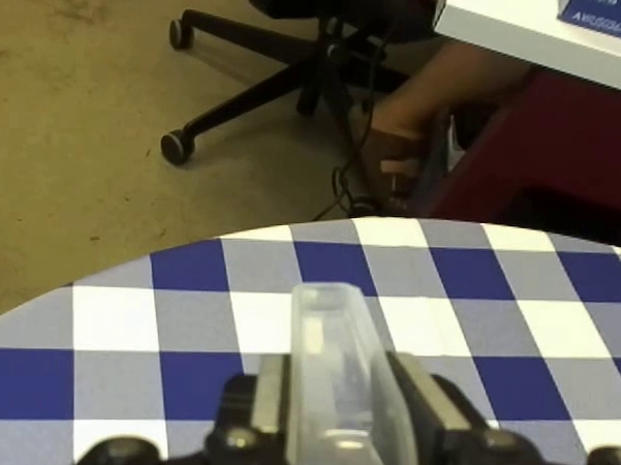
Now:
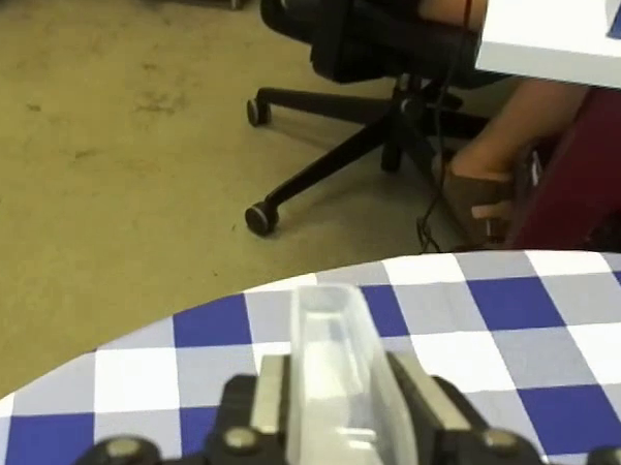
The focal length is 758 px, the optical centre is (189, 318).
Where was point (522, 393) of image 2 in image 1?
[476, 360]
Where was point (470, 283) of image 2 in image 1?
[432, 250]
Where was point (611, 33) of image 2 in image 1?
[561, 16]
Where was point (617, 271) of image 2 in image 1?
[559, 251]
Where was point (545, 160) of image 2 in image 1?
[466, 128]
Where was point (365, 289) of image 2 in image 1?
[336, 247]
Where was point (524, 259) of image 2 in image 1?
[480, 232]
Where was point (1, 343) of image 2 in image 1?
out of view
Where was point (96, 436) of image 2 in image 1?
[75, 374]
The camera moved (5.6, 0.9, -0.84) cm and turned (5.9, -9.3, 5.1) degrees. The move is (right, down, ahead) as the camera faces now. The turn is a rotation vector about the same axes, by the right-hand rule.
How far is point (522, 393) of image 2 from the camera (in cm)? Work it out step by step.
In image 1: (476, 360)
Lens distortion: small
Without the rotation = (476, 360) rotated by (-5.9, 9.3, -5.1) degrees = (638, 412)
Parallax in x = 638 − 522 = 116 px
Pixels from centre = 638 − 189 = 449 px
Depth = (focal length × move right − pixels from centre × move ahead) / parallax = (758 × 5.6 − 449 × (-0.84)) / 116 = (4244.8 − (-377.16)) / 116 = 4621.96 / 116 = 39.8 cm
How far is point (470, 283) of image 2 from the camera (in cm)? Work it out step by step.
In image 1: (432, 250)
Lens distortion: small
Without the rotation = (432, 250) rotated by (-5.9, 9.3, -5.1) degrees = (570, 298)
Parallax in x = 570 − 470 = 100 px
Pixels from centre = 570 − 189 = 381 px
Depth = (focal length × move right − pixels from centre × move ahead) / parallax = (758 × 5.6 − 381 × (-0.84)) / 100 = (4244.8 − (-320.04)) / 100 = 4564.84 / 100 = 45.6 cm
